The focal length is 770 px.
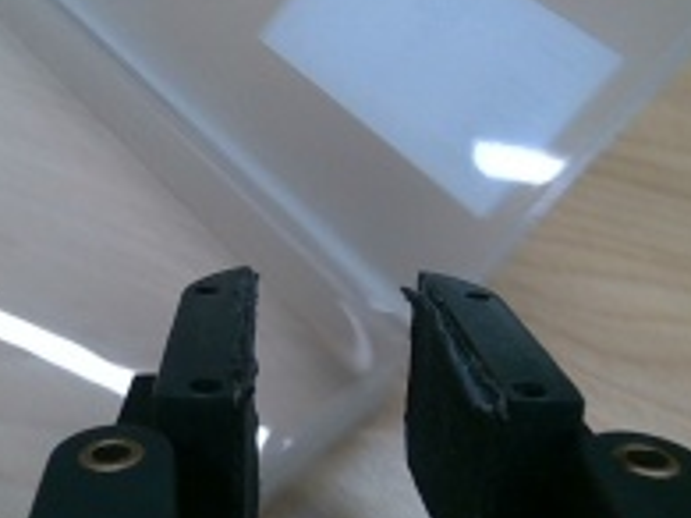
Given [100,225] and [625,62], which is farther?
[625,62]

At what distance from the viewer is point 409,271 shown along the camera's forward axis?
0.151 m

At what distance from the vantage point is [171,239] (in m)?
0.152

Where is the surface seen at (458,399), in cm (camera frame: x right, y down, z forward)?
(1.2, 1.5, 8.4)

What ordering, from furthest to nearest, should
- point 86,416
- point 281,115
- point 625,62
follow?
point 625,62 > point 281,115 > point 86,416

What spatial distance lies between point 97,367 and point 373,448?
51 millimetres

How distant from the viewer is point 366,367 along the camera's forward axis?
139 mm

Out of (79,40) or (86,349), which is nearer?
(86,349)

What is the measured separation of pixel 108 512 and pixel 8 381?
0.259 feet

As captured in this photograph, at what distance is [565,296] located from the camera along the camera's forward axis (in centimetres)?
15.8

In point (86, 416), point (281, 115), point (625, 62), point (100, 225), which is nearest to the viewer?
point (86, 416)

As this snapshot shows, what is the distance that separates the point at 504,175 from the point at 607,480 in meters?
0.112

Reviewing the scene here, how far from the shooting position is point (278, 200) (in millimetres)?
160

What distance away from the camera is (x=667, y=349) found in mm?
153

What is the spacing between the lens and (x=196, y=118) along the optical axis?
17.2 centimetres

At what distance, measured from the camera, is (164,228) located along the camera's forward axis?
153 mm

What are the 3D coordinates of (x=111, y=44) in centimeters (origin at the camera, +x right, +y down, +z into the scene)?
(-5.6, -5.1, 18.2)

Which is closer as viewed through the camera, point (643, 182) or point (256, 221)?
point (256, 221)

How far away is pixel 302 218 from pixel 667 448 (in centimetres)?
9.7

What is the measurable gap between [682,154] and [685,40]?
42mm

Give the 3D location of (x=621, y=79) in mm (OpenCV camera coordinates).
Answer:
(67, -44, 200)

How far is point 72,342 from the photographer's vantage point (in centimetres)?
13.5
